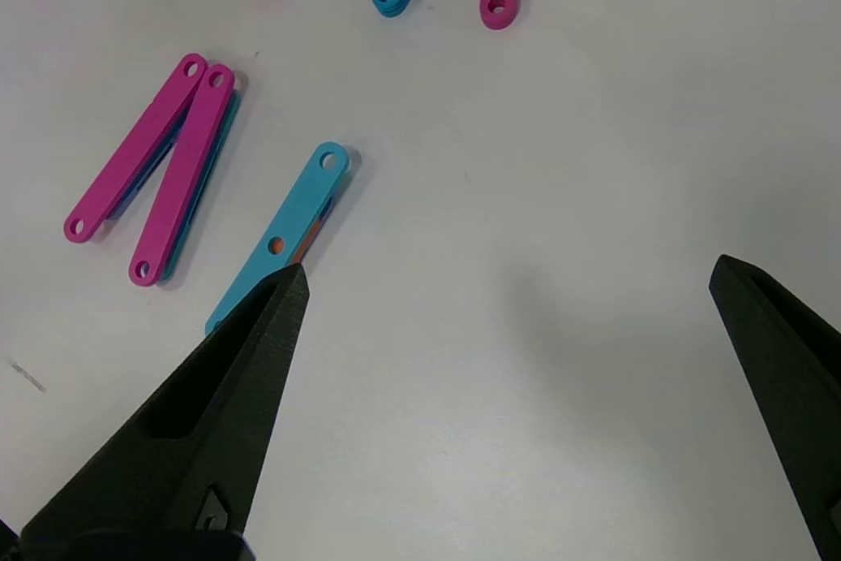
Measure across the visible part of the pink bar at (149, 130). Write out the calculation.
Physical span ≈ 12.9 cm
Endpoints: (71, 240), (203, 57)
Span in pixels = √((203 − 71)² + (240 − 57)²) = 226 px
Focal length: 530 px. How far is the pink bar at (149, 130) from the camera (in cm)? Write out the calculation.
Depth = focal length × physical span ÷ span in pixels = 530 × 12.9 ÷ 226 = 30.3 cm
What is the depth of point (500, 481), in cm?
22.8
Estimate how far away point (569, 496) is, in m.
0.220
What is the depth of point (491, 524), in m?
0.226
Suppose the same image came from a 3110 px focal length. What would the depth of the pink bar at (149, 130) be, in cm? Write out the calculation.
Depth = focal length × physical span ÷ span in pixels = 3110 × 12.9 ÷ 226 = 177.5 cm
